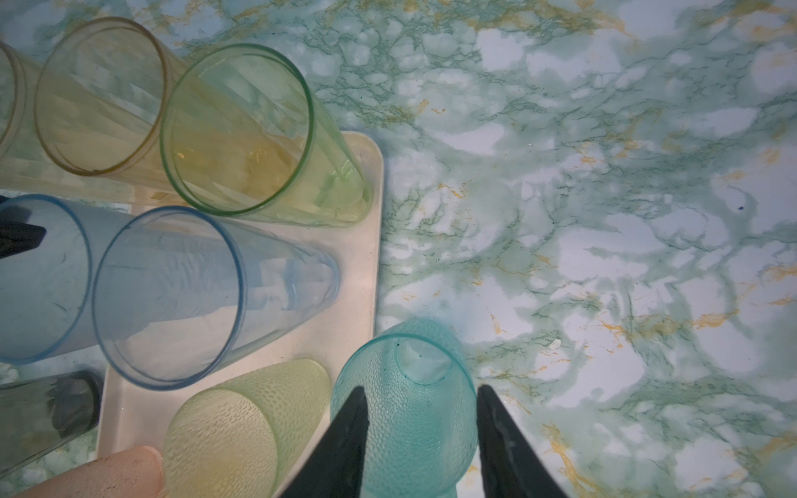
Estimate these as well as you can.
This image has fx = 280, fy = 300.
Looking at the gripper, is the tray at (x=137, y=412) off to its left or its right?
Confirmed: left.
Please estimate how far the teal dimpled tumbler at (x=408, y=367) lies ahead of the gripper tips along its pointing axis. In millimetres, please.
About 119mm.
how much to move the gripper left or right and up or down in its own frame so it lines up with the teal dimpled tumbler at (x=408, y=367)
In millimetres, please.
Move the gripper 6mm to the left and 122mm down.
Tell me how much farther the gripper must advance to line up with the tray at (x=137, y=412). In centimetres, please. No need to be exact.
It's 12cm.
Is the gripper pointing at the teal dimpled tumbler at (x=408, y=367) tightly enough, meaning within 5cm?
no
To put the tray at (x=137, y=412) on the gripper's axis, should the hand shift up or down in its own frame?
To aim directly at the tray at (x=137, y=412), the end effector must shift, in its own frame, down.
